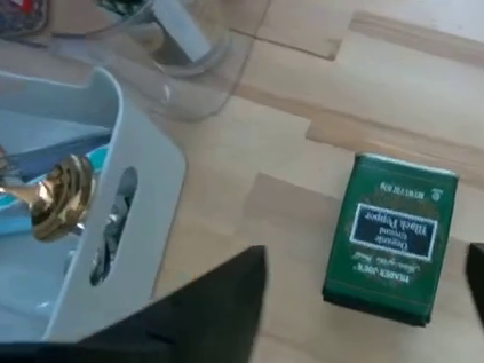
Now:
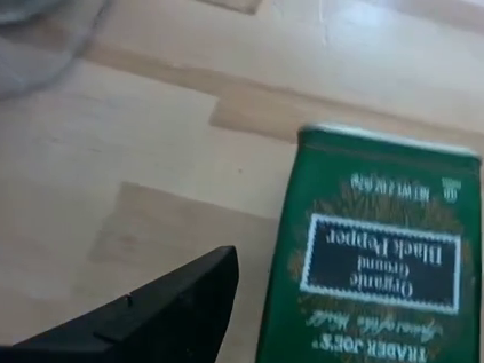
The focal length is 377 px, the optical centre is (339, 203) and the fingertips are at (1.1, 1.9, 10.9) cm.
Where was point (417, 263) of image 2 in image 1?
[411, 233]
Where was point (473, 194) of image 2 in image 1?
[449, 197]
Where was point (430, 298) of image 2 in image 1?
[416, 251]
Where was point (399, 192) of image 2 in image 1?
[406, 194]
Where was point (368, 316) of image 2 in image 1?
[382, 257]
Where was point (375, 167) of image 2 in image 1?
[395, 179]
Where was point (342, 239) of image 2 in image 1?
[373, 217]
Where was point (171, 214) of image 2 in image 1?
[283, 193]
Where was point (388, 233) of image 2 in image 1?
[397, 216]
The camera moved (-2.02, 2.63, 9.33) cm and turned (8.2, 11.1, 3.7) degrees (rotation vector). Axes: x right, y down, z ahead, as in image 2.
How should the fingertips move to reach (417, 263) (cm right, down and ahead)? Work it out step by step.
Match in image 1: (411, 233)
Lens distortion: small
Corrected for the turn = (411, 233) rotated by (-8.2, -11.1, -3.7) degrees = (341, 285)
Shift in x = 341 - 417 = -76 px
Pixels from centre = 341 - 339 = 2 px
Depth = (focal length * move right - pixels from centre * move ahead) / shift = (377 * (-2.02) - 2 * 9.33) / (-76) = (-761.54 - 18.66) / (-76) = -780.2 / (-76) = 10.3 cm
Right of the camera = (x - centre x) * depth / focal length = (417 - 339) * 10.3 / 377 = 2.1 cm
Down from the camera = (y - centre y) * depth / focal length = (263 - 203) * 10.3 / 377 = 1.6 cm
Offset = (right, down, depth) - fingertips = (2.1, 1.6, 10.3) - (1.1, 1.9, 10.9) = (1.0, -0.3, -0.6) cm
Would closing now pinch that exact spot? yes
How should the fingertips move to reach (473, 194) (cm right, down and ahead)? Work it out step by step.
Match in image 1: (449, 197)
Lens distortion: small
Corrected for the turn = (449, 197) rotated by (-8.2, -11.1, -3.7) degrees = (375, 246)
Shift in x = 375 - 473 = -98 px
Pixels from centre = 375 - 339 = 36 px
Depth = (focal length * move right - pixels from centre * move ahead) / shift = (377 * (-2.02) - 36 * 9.33) / (-98) = (-761.54 - 335.88) / (-98) = -1097.42 / (-98) = 11.2 cm
Right of the camera = (x - centre x) * depth / focal length = (473 - 339) * 11.2 / 377 = 4.0 cm
Down from the camera = (y - centre y) * depth / focal length = (194 - 203) * 11.2 / 377 = -0.3 cm
Offset = (right, down, depth) - fingertips = (4.0, -0.3, 11.2) - (1.1, 1.9, 10.9) = (2.9, -2.2, 0.3) cm
Would closing now pinch that exact spot? no
